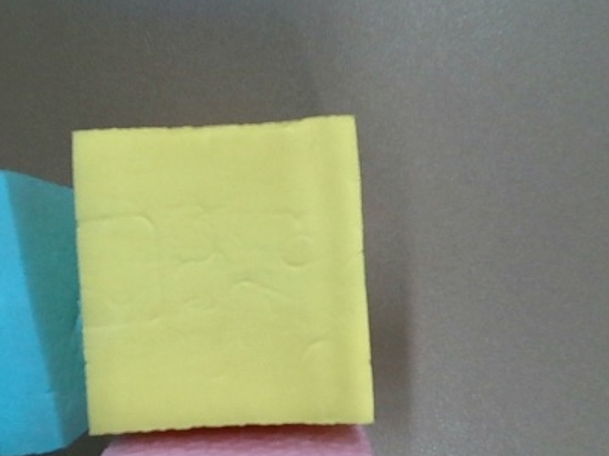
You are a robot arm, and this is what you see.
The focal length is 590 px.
Q: I need the width of the yellow matte cube at (219, 240). [centimeters] Format: JSON
A: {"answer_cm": 5.8}
Q: Estimate how far from the lens the yellow matte cube at (219, 240) is. [centimeters] Format: JSON
A: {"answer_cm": 12.1}
